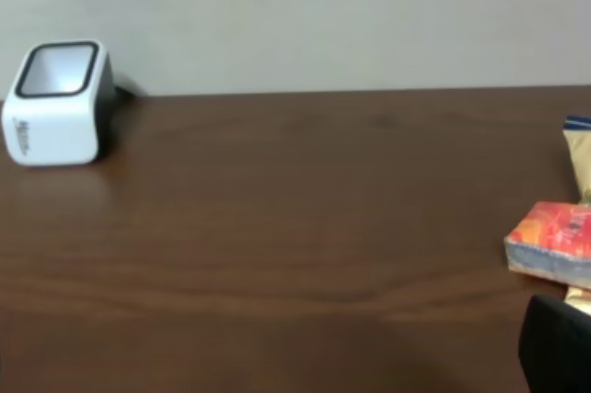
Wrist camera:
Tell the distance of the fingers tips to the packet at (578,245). 29.6 centimeters
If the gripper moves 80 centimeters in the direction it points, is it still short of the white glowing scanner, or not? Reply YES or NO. NO
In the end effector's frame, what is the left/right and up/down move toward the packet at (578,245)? 19.9 centimeters to the right, then 10.4 centimeters down
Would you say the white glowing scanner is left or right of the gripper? left
